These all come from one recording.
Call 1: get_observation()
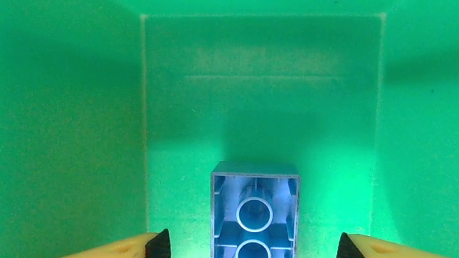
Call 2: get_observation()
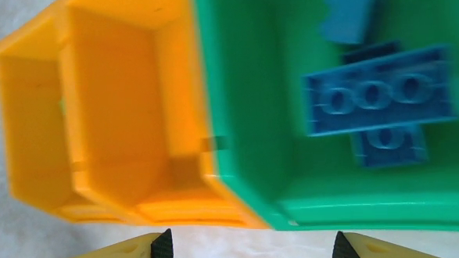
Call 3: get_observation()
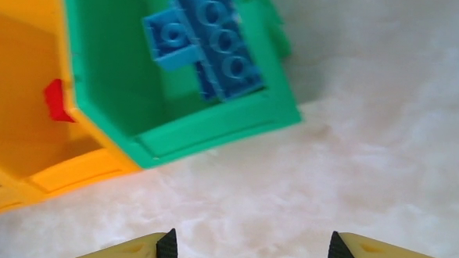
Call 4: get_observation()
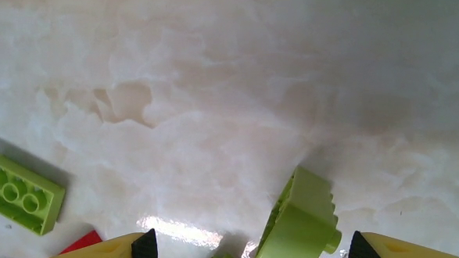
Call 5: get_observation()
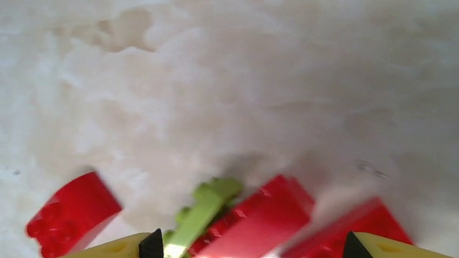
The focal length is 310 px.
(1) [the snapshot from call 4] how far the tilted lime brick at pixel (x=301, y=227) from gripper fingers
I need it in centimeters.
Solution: 3.4 centimetres
